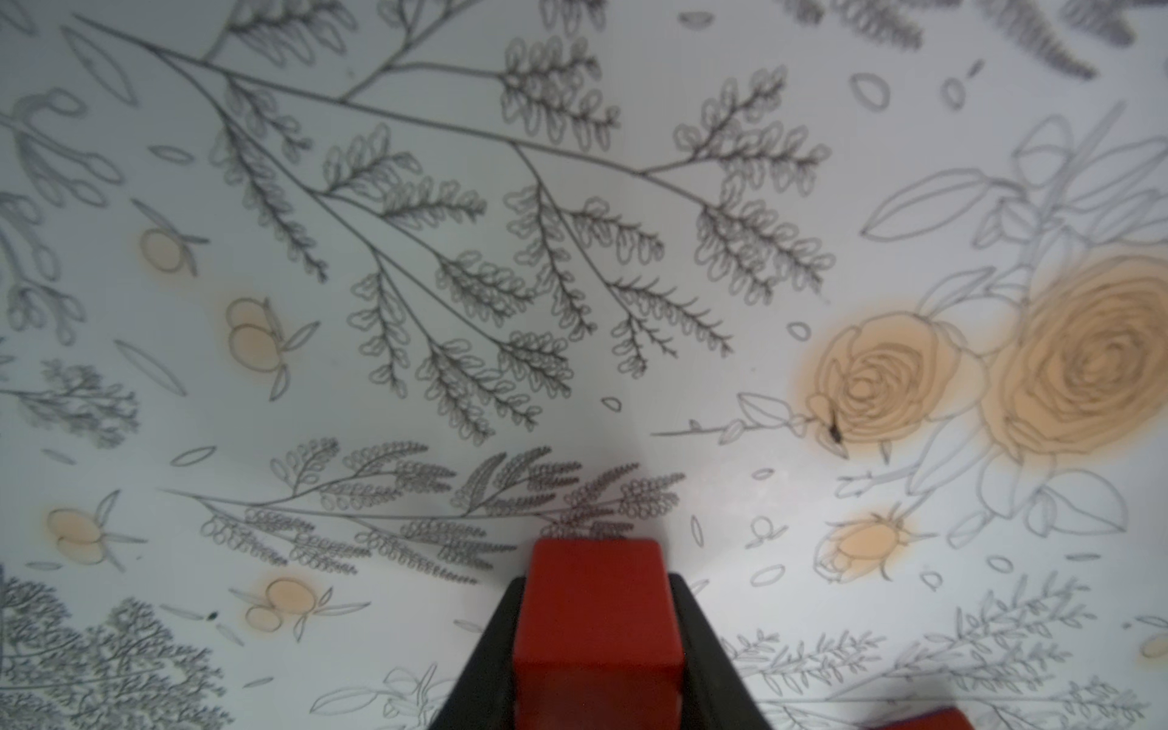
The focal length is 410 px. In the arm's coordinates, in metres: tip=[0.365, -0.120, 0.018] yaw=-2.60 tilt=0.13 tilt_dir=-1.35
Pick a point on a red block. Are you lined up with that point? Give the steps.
Red block: pixel (598, 660)
Spot straight below the gripper: (590, 594)
Offset right in the image: about 0.001 m
Offset up in the image: about 0.011 m (as if seen from straight overhead; perspective puts the point's pixel below the landing spot)
Image right, in the arm's axes = (cos(yaw), sin(yaw)) = (cos(-2.60), sin(-2.60)) = (-0.857, -0.516)
Image up, in the arm's axes = (-sin(yaw), cos(yaw)) = (0.516, -0.857)
Move = offset right * image right + offset up * image up = 0.001 * (-0.857, -0.516) + 0.011 * (0.516, -0.857) = (0.005, -0.010) m
Goal = tip + move = (0.365, -0.120) + (0.005, -0.010) = (0.370, -0.130) m
Distance to move = sqrt(0.005^2 + (-0.010)^2) = 0.011 m
Lined up (within 0.02 m)? 0.011 < 0.02, so yes
